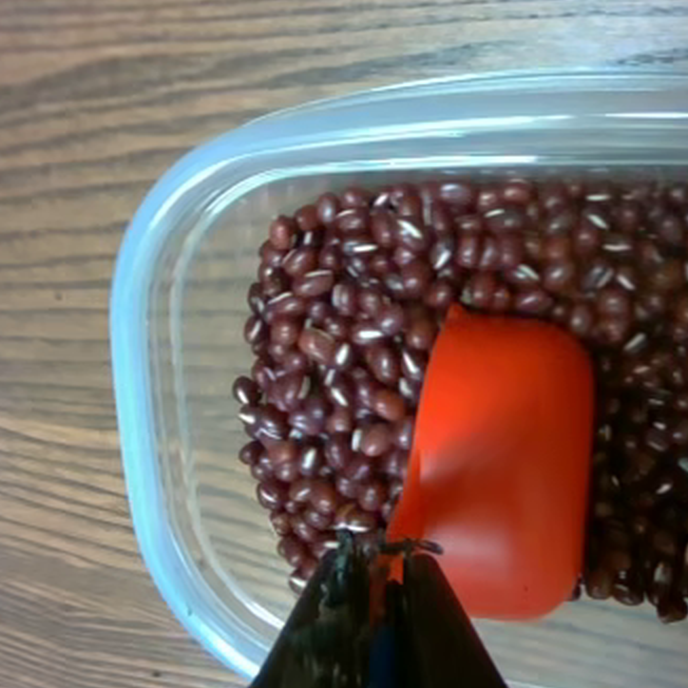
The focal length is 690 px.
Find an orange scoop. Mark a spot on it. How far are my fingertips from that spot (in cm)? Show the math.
Where the fingertips would meet: at (396, 588), depth ~ 9.5 cm
Orange scoop: at (494, 499), depth ~ 12.1 cm
Forward = object depth - fingertip depth = 12.1 - 9.5 = 2.6 cm
Right of the fingertips ~ 1.7 cm
Down from the fingertips ~ -0.6 cm
Distance = sqrt(forward**2 + right**2 + down**2) = sqrt(2.6**2 + 1.7**2 + (-0.6)**2) = 3.2 cm
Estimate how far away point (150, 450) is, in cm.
13.6
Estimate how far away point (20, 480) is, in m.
0.25
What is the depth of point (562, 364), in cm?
13.1
